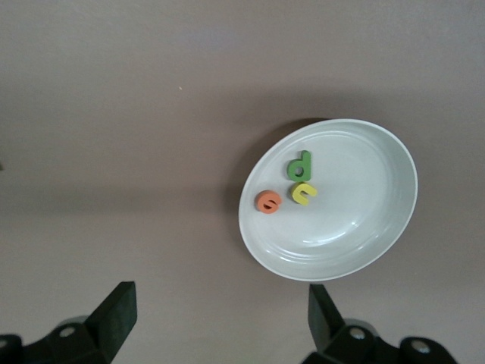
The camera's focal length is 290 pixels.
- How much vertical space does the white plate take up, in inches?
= 0.9
